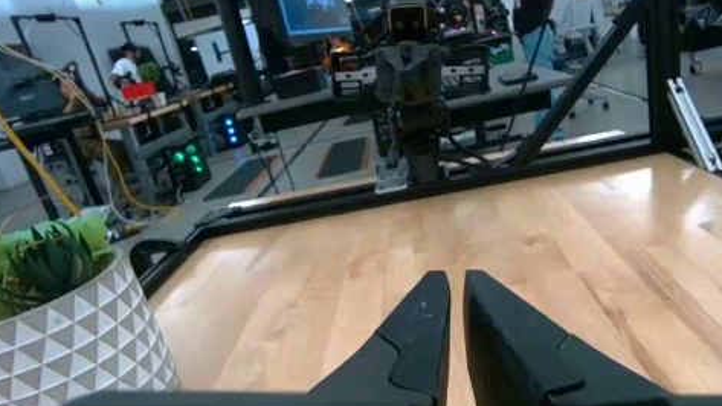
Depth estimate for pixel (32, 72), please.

roughly 439.7 cm

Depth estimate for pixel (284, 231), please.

roughly 76.3 cm

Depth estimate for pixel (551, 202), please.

roughly 62.2 cm

